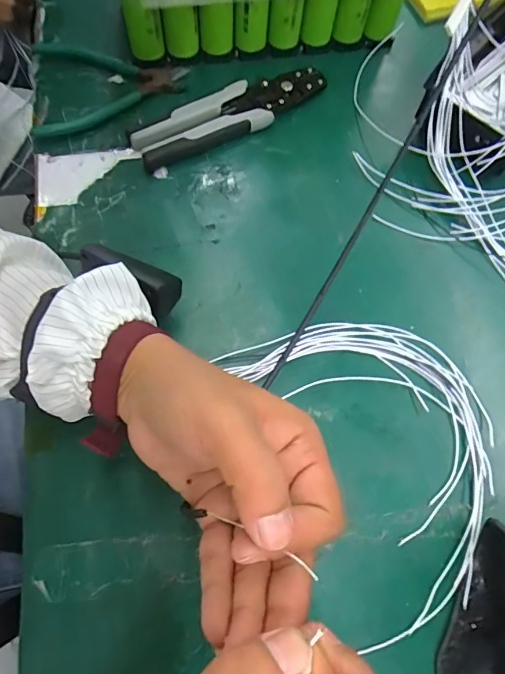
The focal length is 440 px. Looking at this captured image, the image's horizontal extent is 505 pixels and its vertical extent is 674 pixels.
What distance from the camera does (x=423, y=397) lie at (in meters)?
0.33

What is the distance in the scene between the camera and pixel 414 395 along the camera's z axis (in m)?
0.33

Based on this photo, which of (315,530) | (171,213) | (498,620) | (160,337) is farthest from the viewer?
(171,213)

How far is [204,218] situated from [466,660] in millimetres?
360

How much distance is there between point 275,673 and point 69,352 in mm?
180

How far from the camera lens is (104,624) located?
0.885 ft

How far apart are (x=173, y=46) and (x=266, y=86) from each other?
0.13 metres

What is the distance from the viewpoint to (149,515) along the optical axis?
0.953 ft

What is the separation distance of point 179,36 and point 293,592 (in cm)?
51.8

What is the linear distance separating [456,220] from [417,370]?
151 millimetres

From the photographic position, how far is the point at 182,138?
1.292 feet

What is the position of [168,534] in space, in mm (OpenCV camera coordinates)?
(-55, 128, 287)

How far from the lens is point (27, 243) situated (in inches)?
11.55

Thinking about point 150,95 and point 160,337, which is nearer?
point 160,337

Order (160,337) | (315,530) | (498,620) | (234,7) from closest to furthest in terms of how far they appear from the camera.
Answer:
(315,530) → (160,337) → (498,620) → (234,7)

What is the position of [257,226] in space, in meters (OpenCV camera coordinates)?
(0.004, -0.095, 0.382)

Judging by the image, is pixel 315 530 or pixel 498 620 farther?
pixel 498 620

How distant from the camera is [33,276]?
0.918 feet

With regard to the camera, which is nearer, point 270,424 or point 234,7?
point 270,424

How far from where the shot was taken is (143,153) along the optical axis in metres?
0.39

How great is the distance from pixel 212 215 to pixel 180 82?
14.8 centimetres

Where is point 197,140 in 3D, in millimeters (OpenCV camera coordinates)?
(-49, -177, 400)

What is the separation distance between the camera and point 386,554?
0.952 ft
